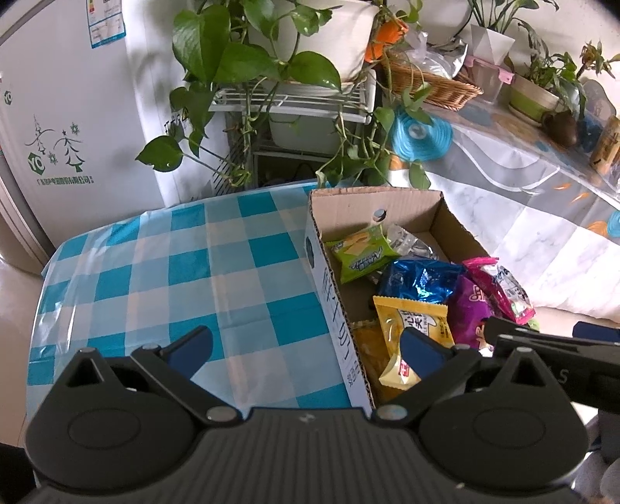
please estimate depth for the green packet at (362, 252)
Reply in plain English. The green packet at (362, 252) sits 12.0 inches from the camera.
What's the front-to-back distance from the purple packet at (470, 310) to the open cardboard box at (410, 205), relative to the camera? Reply in plain English. Along the optical axis, the open cardboard box at (410, 205) is offset behind the purple packet at (470, 310) by 5.3 inches.
distance the green packet at (362, 252) and the blue foil bag at (422, 280)
Reply in plain English. The real-world distance between the green packet at (362, 252) and the blue foil bag at (422, 280) is approximately 3.5 inches.
Is the white rack at (294, 101) at less than 30 inches from the camera? Reply YES or NO. YES.
quick q: pixel (139, 251) under 23 inches from the cam? Reply YES or NO. YES.
Tell me how far into the scene the blue foil bag at (422, 280) sits, measured from the camera. Reply in plain English. The blue foil bag at (422, 280) sits 9.0 inches from the camera.
